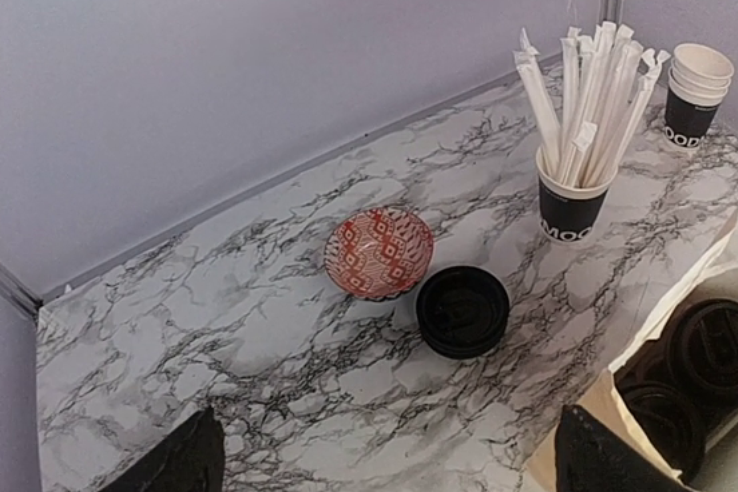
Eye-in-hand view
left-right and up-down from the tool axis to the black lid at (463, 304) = 3.0 inches to the right, 7.4 inches down.
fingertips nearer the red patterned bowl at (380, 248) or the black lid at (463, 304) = The black lid.
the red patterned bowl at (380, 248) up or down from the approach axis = Down.
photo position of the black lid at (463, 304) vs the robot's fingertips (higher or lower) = Higher.
